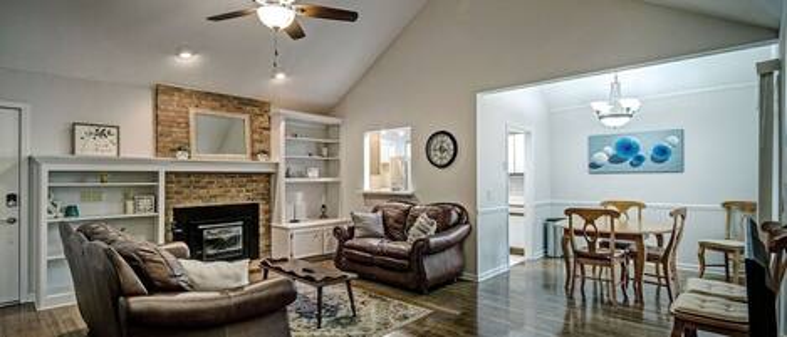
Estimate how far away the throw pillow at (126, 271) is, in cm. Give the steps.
Opposite edges: (111, 249), (142, 295)
Actual span ≈ 32.1 cm
Span in pixels = √((142 − 111)² + (295 − 249)²) = 55 px
Focal length ≈ 420 px
Depth = focal length × actual span / span in pixels = 420 × 32.1 / 55 = 245.1 cm
